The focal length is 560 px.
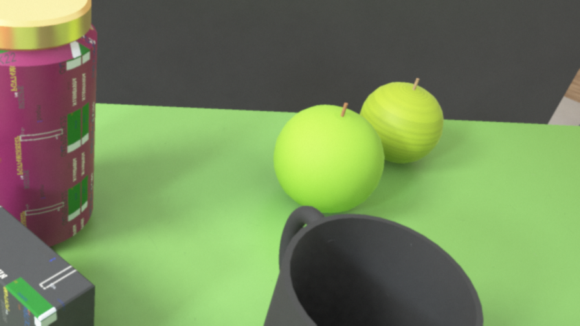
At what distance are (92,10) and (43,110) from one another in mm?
392

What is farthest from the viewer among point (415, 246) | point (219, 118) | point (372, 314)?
point (219, 118)

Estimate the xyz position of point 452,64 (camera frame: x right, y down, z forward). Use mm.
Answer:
(235, -143, 810)

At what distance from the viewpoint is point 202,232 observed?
377mm

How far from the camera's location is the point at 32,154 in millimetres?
288

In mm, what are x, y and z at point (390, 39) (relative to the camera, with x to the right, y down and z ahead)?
(135, -167, 755)

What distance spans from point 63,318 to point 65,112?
0.107 metres

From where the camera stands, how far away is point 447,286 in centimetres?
26.6

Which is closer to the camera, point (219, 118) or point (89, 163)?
point (89, 163)

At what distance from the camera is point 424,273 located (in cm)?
27.7

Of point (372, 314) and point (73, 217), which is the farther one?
point (73, 217)

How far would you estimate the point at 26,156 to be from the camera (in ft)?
0.943

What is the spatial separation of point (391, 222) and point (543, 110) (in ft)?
2.456

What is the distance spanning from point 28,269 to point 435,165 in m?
0.370

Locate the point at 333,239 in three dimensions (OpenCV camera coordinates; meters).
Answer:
(0.022, 0.038, 0.279)

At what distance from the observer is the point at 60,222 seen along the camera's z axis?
1.070 ft

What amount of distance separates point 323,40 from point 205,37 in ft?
0.506

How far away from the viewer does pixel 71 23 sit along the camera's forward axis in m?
0.267

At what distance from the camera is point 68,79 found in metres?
0.278

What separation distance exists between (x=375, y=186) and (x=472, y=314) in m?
0.167

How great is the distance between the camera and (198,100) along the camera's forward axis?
0.735 m

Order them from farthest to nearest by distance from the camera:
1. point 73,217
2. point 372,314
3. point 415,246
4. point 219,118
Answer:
point 219,118 > point 73,217 > point 372,314 > point 415,246

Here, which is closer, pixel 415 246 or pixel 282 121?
pixel 415 246
